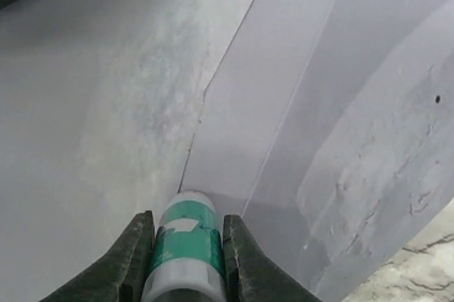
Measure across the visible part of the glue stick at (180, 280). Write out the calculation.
Actual size ≈ 1.7 cm
Endpoints: (146, 280), (223, 280)
Apparent size = 223 − 146 = 77 px
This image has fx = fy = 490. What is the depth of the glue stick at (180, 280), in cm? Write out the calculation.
Distance from the camera = focal length × actual size / apparent size = 490 × 1.7 / 77 = 10.8 cm
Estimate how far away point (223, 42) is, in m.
0.17
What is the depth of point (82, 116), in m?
0.17
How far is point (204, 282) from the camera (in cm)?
10.2
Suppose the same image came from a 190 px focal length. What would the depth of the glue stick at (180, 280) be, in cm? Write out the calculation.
Distance from the camera = focal length × actual size / apparent size = 190 × 1.7 / 77 = 4.2 cm
